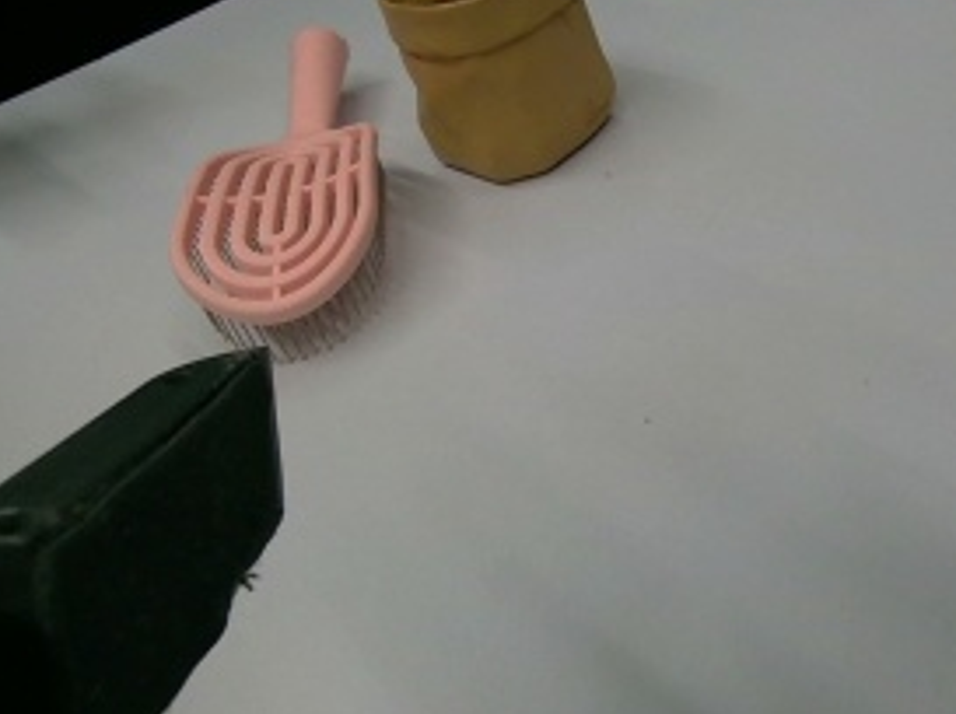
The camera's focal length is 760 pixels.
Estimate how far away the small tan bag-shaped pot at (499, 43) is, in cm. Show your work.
Physical span ≈ 7.4 cm
Opposite edges: (419, 88), (595, 28)
Apparent span = √((595 − 419)² + (88 − 28)²) = 186 px
Depth = focal length × physical span ÷ apparent span = 760 × 7.4 ÷ 186 = 30.2 cm
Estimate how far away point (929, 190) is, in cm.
26.0
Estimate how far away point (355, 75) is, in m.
0.435
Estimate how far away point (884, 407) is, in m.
0.200
